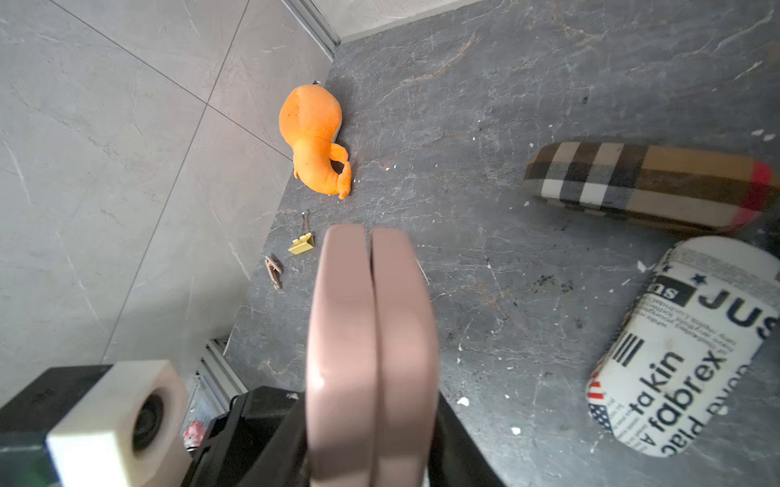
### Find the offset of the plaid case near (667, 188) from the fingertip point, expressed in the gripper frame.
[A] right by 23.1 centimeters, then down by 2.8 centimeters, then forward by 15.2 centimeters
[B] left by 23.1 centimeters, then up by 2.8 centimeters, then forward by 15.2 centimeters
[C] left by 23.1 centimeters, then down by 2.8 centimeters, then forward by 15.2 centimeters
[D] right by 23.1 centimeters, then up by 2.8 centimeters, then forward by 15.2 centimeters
D

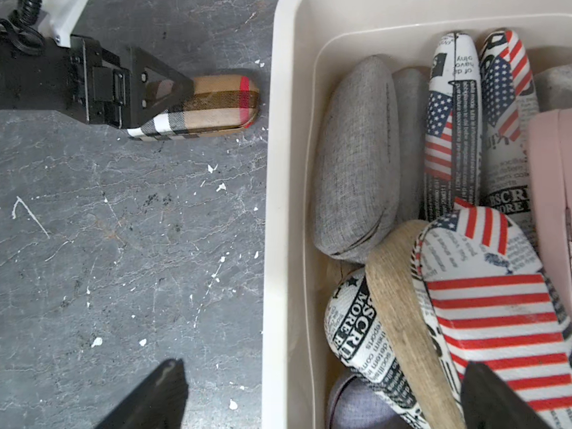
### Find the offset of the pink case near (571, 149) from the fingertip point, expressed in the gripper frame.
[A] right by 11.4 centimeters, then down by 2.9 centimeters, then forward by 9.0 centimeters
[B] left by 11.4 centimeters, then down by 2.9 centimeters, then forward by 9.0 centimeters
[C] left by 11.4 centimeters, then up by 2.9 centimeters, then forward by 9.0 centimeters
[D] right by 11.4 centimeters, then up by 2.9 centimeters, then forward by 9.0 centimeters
D

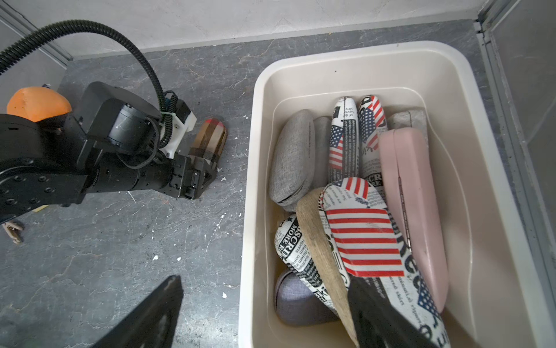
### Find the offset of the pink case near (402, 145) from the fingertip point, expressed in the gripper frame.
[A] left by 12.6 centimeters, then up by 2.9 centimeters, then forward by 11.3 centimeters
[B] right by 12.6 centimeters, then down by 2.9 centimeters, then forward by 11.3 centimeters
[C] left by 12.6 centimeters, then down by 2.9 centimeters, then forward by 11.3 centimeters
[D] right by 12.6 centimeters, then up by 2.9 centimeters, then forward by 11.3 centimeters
D

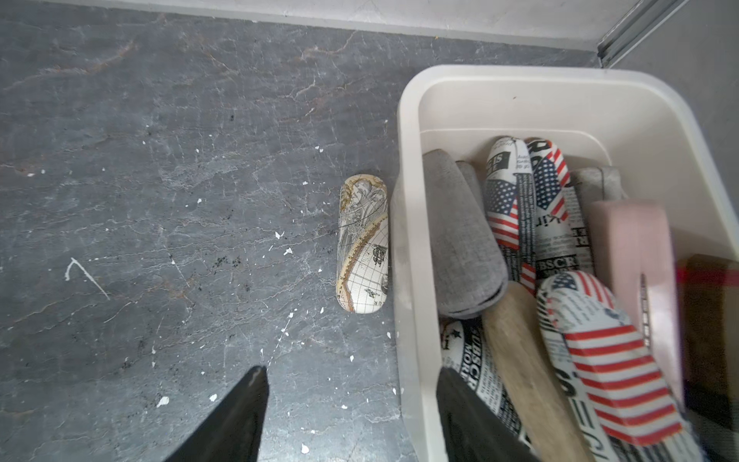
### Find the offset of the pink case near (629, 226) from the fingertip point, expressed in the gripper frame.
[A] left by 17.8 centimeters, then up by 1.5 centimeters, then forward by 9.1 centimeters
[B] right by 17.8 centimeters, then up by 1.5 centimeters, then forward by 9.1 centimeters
B

